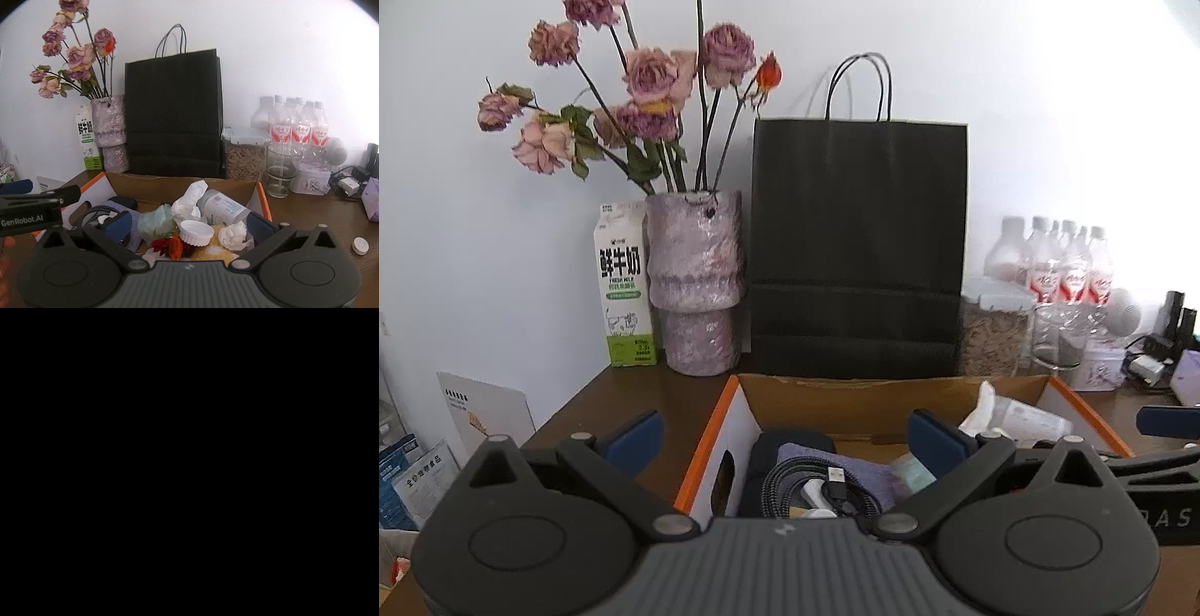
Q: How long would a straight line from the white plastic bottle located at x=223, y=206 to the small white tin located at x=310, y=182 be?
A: The distance of the white plastic bottle located at x=223, y=206 from the small white tin located at x=310, y=182 is about 10.6 inches.
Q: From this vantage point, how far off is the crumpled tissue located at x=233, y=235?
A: Seen from the camera, the crumpled tissue located at x=233, y=235 lies at a depth of 7.7 inches.
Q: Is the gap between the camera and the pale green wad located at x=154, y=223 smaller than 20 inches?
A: Yes.
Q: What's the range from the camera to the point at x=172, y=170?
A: The estimated depth of the point at x=172, y=170 from the camera is 18.3 inches.
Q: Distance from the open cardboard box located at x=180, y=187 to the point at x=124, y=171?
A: distance from the point at x=124, y=171 to the open cardboard box located at x=180, y=187 is roughly 10.8 inches
